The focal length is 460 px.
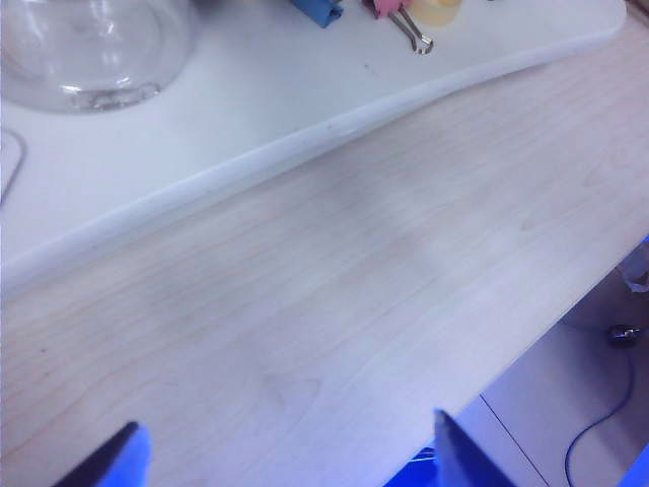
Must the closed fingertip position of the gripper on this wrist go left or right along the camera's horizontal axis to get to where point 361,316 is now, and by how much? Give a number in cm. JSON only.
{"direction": "right", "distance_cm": 2.5}

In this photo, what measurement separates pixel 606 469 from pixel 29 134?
1.259 meters

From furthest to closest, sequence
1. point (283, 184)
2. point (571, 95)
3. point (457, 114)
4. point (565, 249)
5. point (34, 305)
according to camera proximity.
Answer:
point (571, 95)
point (457, 114)
point (565, 249)
point (283, 184)
point (34, 305)

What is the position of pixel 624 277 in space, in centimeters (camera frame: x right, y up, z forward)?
(78.7, -8.8, 125.2)

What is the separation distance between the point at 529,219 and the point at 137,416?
0.865 ft

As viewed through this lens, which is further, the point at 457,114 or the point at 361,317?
the point at 457,114

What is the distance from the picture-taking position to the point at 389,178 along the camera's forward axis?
0.982ft

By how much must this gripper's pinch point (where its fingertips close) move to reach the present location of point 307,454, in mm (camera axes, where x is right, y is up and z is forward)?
(-3, -60, 121)

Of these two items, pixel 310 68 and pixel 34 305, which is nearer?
pixel 34 305

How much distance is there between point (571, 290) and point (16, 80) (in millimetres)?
321

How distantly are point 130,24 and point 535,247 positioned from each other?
0.883 ft

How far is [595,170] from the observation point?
1.159ft

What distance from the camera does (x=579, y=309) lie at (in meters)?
1.220

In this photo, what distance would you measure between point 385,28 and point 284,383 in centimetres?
20.7

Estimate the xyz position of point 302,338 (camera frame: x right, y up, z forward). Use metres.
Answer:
(-0.016, -0.049, 0.239)

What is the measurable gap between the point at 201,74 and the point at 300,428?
0.579 ft

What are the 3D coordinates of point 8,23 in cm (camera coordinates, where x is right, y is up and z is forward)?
(-14.6, 10.0, 20.6)

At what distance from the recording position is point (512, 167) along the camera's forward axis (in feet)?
1.087

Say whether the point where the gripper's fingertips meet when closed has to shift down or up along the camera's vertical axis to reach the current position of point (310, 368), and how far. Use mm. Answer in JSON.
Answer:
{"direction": "down", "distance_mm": 25}

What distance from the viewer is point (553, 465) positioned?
39.92 inches

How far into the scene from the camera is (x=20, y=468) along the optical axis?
7.31 inches

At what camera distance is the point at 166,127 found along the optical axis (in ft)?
0.674

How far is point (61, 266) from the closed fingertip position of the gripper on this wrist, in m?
0.134

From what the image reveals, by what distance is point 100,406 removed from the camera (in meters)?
0.203

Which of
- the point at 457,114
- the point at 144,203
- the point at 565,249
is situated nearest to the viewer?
the point at 144,203

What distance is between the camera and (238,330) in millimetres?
233

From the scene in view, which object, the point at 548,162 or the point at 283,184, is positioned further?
the point at 548,162
